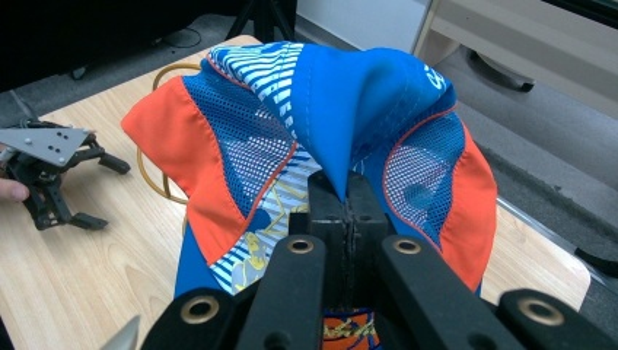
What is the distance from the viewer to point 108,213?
450 mm

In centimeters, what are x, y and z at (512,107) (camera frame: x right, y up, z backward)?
(105.0, 34.8, -162.1)

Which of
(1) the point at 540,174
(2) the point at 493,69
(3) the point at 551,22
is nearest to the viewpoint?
(3) the point at 551,22

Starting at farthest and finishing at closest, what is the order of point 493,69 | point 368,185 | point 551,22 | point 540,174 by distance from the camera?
point 493,69
point 540,174
point 551,22
point 368,185

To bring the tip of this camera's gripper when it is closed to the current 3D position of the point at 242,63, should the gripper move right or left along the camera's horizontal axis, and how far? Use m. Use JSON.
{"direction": "left", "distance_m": 0.033}

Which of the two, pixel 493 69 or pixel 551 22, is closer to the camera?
pixel 551 22

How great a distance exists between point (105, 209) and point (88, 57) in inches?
53.72

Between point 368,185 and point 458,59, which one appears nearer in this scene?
point 368,185

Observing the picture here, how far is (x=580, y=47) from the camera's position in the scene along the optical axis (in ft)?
3.530

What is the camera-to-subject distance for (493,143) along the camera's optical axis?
1452 mm

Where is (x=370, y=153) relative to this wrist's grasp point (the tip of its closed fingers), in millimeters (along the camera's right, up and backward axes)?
(17, 15, -18)

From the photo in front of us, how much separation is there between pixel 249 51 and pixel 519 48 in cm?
143.1

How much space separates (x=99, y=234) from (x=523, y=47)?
1455 millimetres

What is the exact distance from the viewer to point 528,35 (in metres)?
1.161

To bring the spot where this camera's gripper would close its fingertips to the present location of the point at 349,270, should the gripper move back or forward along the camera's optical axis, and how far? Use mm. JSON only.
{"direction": "back", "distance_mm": 30}

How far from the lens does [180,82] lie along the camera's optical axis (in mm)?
139

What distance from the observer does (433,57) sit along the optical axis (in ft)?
5.528

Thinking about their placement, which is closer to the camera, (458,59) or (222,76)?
(222,76)

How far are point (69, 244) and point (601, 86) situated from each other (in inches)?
61.15

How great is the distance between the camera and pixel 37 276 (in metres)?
0.393

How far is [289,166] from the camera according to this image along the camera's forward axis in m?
0.131

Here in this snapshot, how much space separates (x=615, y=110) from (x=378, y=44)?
3.227 feet

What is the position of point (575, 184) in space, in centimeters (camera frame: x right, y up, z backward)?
(113.3, -4.1, -133.6)

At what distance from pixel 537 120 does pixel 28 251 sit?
1938mm

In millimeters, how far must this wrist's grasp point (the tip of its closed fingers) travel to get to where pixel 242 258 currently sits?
48

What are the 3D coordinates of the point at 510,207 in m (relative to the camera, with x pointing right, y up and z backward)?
(0.799, -0.131, -1.243)

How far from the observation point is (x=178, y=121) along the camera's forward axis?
14.2 centimetres
